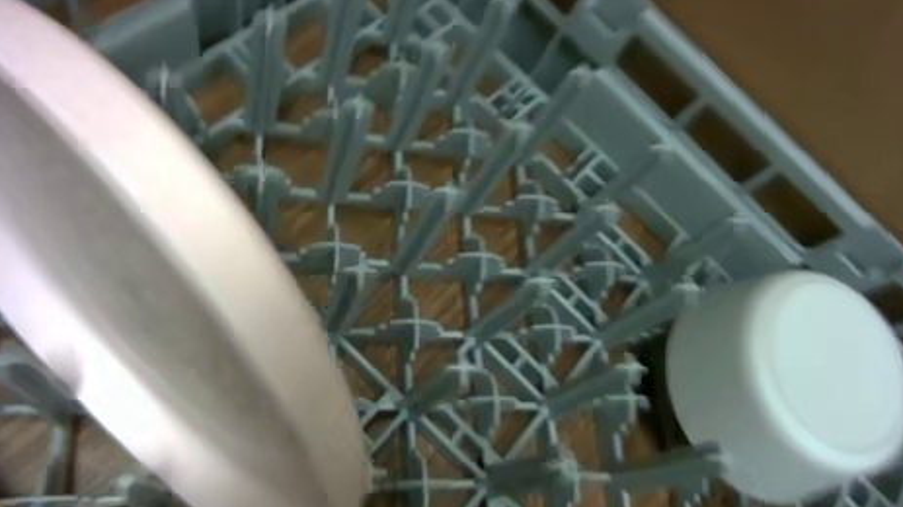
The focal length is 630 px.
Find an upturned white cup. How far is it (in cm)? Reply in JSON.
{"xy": [792, 381], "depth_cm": 28.0}
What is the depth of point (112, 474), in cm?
26.5
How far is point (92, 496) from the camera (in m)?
0.257
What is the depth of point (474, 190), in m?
0.344
